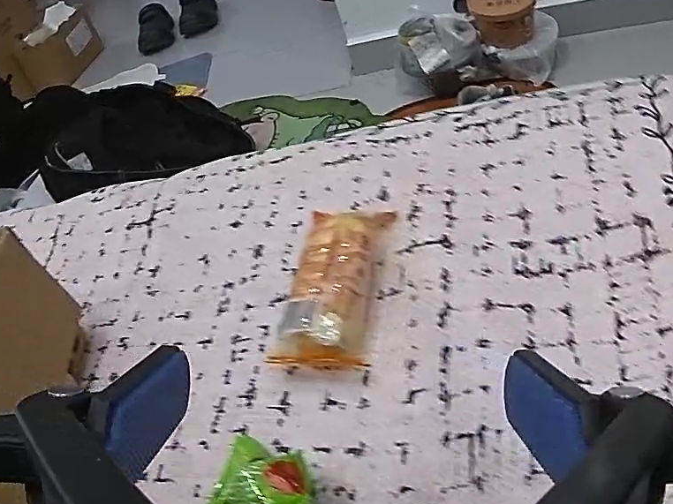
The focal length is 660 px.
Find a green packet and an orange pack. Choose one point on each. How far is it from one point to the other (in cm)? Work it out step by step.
Green packet: pixel (263, 488), depth ~ 24.4 cm
Orange pack: pixel (332, 294), depth ~ 31.3 cm
Offset in the image plane ~ 7.5 cm
Depth offset = 31.3 - 24.4 = 6.9 cm
Total distance = sqrt(offset in the image plane**2 + depth offset**2) = sqrt(7.5**2 + 6.9**2) = 10.2 cm
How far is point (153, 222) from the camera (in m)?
0.451
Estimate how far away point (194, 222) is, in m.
0.429
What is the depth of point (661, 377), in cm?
24.2
